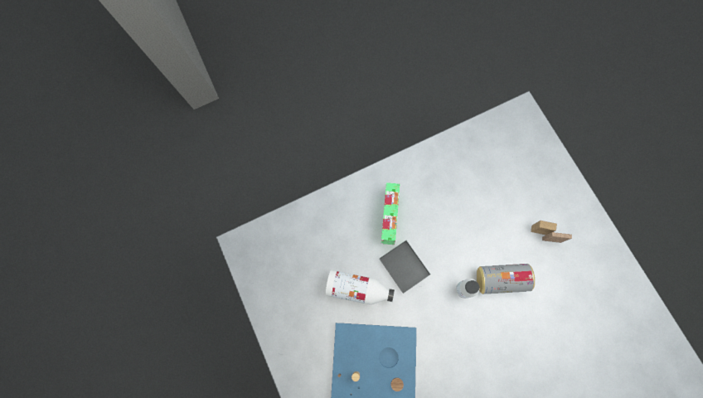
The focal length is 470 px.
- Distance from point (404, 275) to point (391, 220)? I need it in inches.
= 5.8
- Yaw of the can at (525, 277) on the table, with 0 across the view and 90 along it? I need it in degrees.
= 3
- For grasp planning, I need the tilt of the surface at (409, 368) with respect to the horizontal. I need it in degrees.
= 0
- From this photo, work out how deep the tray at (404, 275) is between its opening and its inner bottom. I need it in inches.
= 0.5
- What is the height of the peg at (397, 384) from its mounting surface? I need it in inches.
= 0.4
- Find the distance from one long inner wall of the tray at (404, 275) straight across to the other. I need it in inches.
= 3.1
